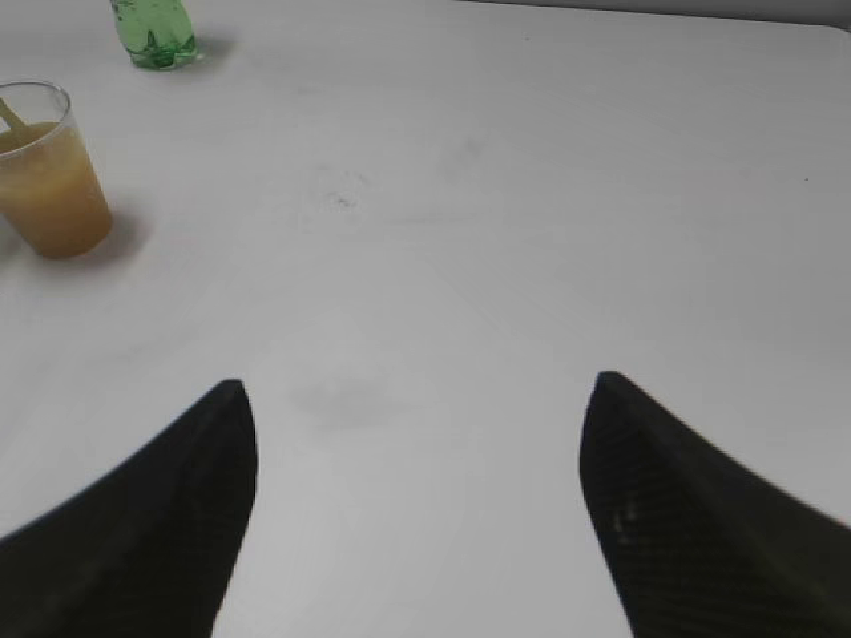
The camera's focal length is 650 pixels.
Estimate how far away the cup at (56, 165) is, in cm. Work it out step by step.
Physical size ~ 10.8 cm
Endpoints: (56, 85), (56, 258)
Size in the image = 258 - 85 = 173 px
Depth = focal length * physical size / size in the image = 650 * 10.8 / 173 = 40.6 cm
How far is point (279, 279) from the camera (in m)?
0.416
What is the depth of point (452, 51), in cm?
58.3
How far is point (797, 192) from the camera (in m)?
0.461
